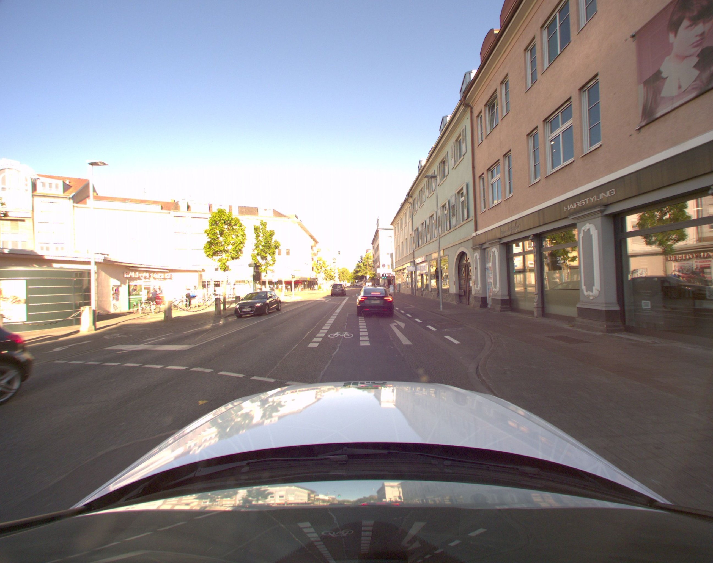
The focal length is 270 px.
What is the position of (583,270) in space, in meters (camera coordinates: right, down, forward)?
(6.23, -0.27, 7.51)

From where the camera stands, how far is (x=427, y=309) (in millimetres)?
14839

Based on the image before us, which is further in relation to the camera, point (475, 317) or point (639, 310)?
point (475, 317)

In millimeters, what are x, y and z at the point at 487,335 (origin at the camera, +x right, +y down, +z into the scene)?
(3481, 1515, 7371)

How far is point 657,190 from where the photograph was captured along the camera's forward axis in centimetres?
568

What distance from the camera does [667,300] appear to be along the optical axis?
717 centimetres

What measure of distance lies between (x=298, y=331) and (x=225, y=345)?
233 cm

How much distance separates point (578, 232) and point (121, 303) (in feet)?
92.3

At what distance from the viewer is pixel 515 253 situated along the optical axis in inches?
441

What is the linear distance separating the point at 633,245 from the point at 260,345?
382 inches

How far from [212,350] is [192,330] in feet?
20.4

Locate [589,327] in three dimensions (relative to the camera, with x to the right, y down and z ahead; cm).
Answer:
(621, 129, 728)

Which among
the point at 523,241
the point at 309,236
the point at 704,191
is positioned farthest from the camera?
the point at 309,236

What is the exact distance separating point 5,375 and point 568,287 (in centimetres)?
1280

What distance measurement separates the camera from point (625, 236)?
6652 millimetres

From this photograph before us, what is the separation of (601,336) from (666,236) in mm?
3372

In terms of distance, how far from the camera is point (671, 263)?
7023 millimetres

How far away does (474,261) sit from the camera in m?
14.3

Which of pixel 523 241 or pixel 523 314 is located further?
pixel 523 241

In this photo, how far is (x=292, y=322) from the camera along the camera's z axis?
37.2ft

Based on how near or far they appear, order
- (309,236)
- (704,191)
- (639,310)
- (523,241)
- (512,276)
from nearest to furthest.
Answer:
(704,191) → (639,310) → (523,241) → (512,276) → (309,236)

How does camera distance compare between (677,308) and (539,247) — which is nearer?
(677,308)

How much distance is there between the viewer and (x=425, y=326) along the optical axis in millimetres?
9754
